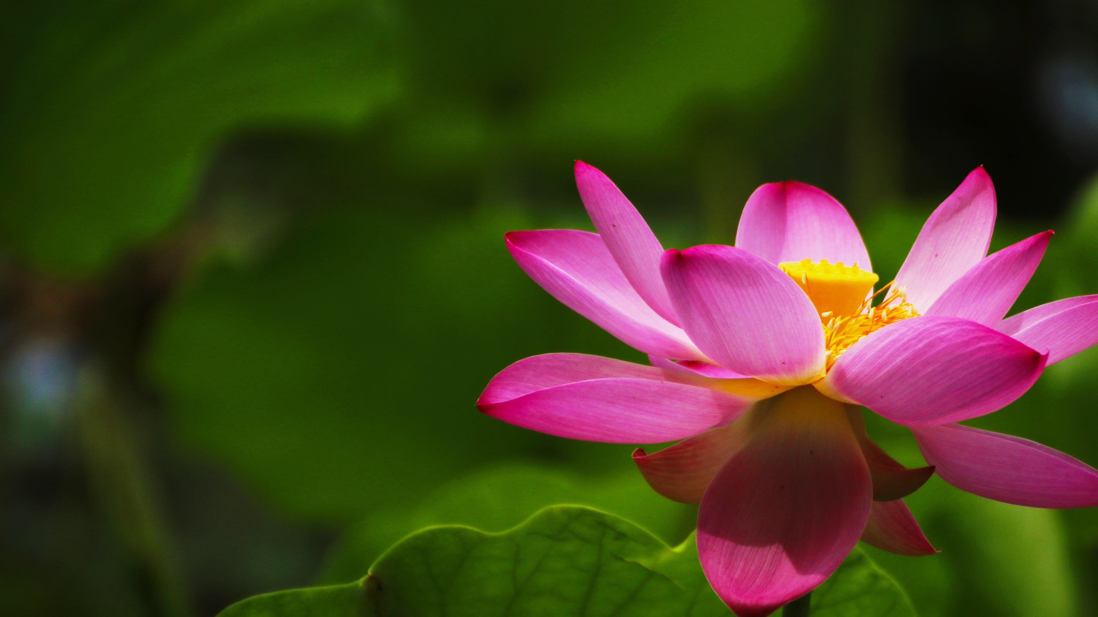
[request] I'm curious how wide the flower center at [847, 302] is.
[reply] 4.6 cm or so.
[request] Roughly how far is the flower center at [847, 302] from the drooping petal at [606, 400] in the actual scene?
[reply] My estimate is 11.3 cm.
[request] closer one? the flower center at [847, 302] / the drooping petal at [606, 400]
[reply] The drooping petal, by the look of it.
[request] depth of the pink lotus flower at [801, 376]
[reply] It's roughly 45.5 cm from the lens.
